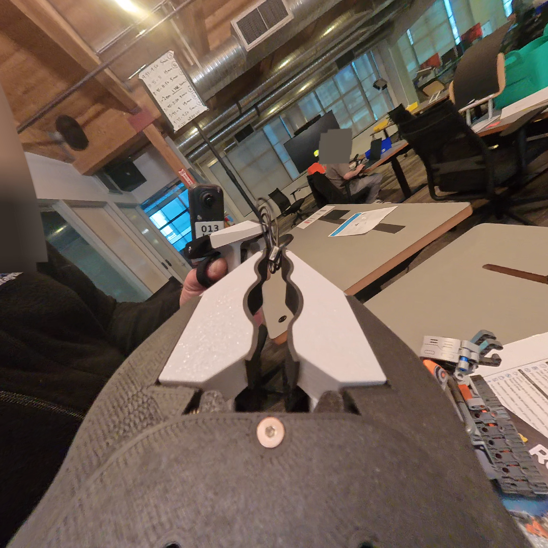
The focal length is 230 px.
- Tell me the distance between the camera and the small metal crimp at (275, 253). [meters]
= 0.15
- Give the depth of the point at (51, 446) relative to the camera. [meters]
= 0.20
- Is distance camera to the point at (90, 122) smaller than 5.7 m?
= Yep.
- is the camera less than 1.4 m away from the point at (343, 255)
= Yep.
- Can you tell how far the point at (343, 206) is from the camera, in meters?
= 1.53
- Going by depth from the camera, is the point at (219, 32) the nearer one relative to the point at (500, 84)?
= Nope.
